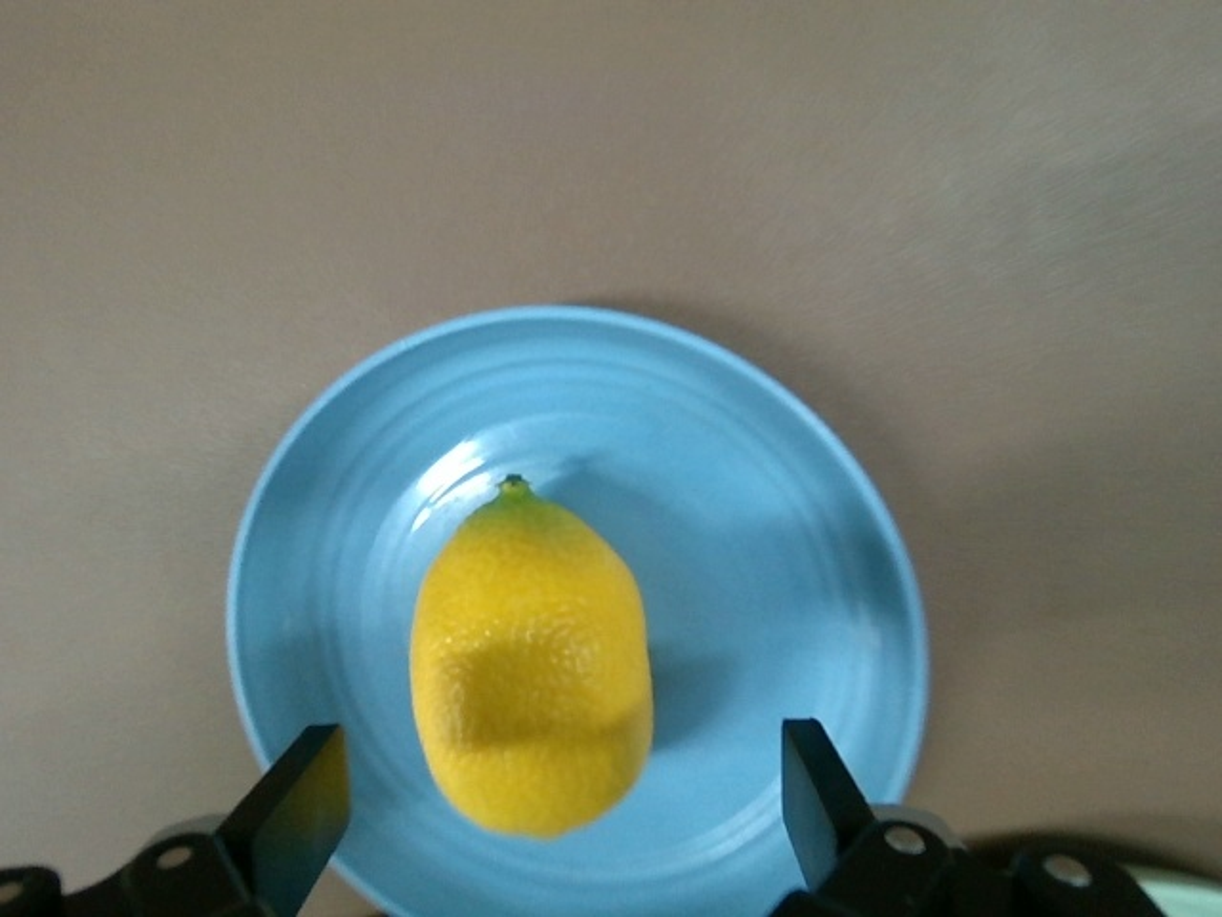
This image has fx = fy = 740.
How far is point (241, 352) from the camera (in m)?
0.23
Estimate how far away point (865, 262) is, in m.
0.20
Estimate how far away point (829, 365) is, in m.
0.21
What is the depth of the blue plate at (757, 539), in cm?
21.2
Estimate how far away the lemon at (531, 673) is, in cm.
17.9
